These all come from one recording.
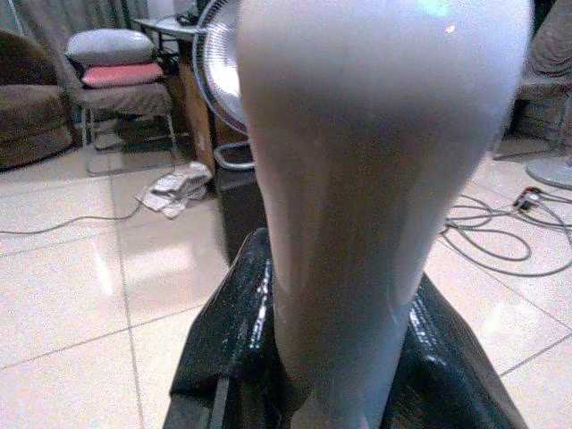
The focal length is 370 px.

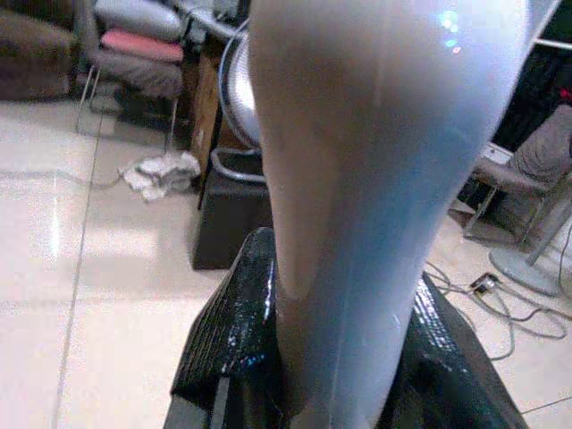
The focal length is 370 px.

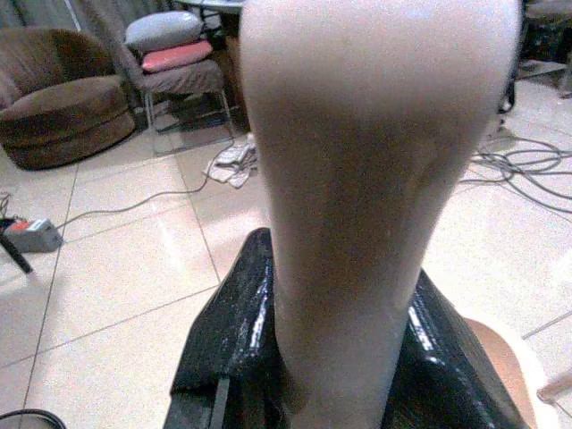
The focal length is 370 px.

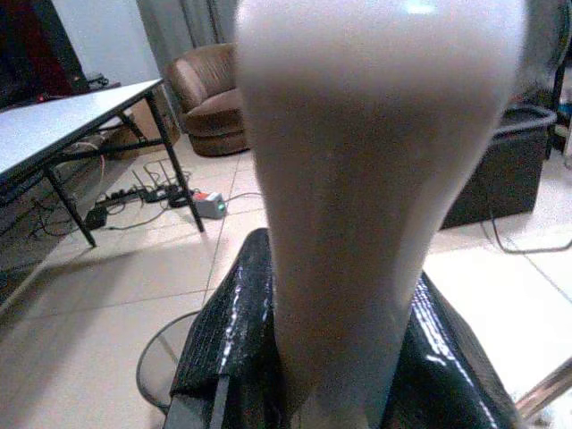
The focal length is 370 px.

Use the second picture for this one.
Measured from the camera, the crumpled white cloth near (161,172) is 1.389 m away.
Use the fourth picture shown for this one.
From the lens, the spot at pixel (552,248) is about 1.082 m away.
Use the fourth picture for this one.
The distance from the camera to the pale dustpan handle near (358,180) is 0.056 m.
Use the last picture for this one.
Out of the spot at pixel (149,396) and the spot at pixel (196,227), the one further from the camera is the spot at pixel (196,227).
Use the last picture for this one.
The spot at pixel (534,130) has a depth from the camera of 1.128 m.
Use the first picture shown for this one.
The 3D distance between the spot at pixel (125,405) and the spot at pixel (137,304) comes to 0.287 m.
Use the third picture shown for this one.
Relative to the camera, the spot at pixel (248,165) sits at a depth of 1.547 m.
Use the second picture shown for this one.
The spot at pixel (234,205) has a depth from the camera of 1.020 m.
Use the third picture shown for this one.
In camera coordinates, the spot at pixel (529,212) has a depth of 1.118 m.
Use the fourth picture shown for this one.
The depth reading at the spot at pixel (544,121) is 1.120 m.
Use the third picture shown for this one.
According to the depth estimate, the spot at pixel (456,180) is 0.063 m from the camera.
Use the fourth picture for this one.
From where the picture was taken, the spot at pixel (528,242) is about 1.123 m away.
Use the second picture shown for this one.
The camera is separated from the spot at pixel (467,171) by 0.065 m.
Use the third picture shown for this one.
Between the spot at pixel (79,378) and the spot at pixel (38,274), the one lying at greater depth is the spot at pixel (38,274).
